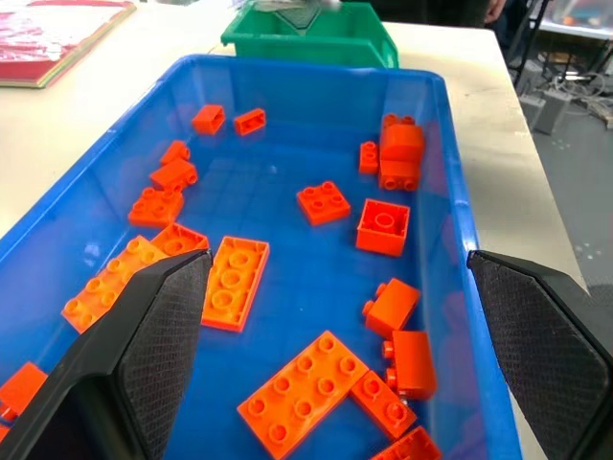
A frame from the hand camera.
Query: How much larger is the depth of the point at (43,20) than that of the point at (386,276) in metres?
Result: I'd say 0.324 m.
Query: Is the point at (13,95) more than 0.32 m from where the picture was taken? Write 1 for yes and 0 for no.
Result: 1
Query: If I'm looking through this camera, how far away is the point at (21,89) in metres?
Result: Close to 0.454 m.
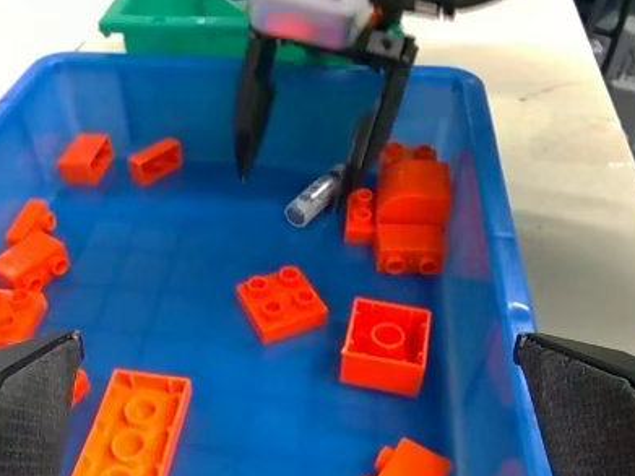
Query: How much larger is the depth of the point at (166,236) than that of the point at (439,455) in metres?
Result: I'd say 0.092 m.
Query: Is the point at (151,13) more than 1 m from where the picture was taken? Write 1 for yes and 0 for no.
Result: 0
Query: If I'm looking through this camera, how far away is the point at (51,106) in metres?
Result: Close to 0.343 m.
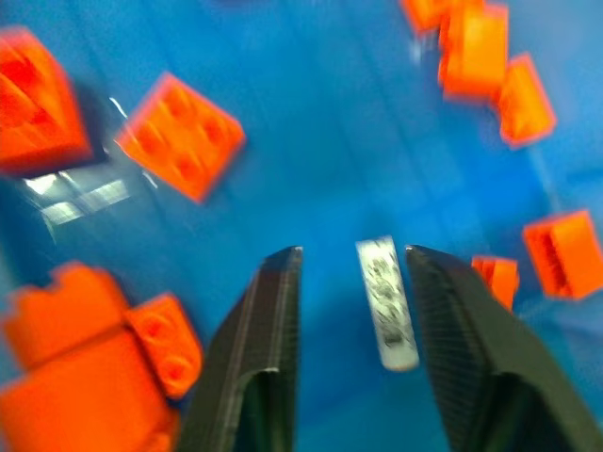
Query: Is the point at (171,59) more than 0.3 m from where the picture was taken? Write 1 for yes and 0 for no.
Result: 0
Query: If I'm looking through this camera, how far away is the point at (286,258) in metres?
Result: Close to 0.086 m.
